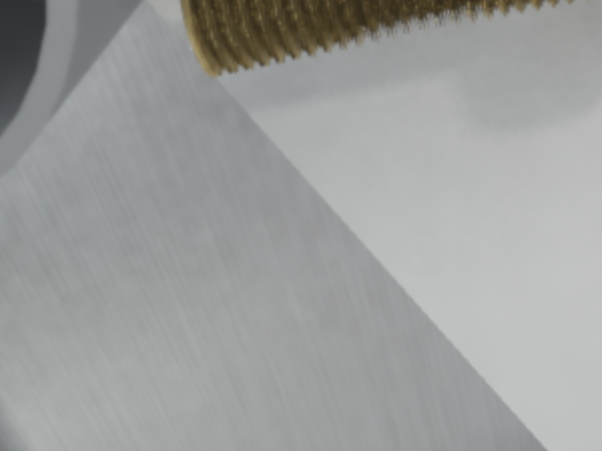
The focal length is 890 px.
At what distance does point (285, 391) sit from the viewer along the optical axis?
25.4cm

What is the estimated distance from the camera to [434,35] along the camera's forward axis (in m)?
0.20

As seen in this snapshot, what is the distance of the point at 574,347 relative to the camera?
9.52 inches

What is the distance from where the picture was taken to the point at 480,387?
25.0cm

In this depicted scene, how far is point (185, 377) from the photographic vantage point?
0.25m

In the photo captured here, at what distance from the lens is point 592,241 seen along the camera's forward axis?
22.6 cm

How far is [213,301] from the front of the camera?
9.50 inches
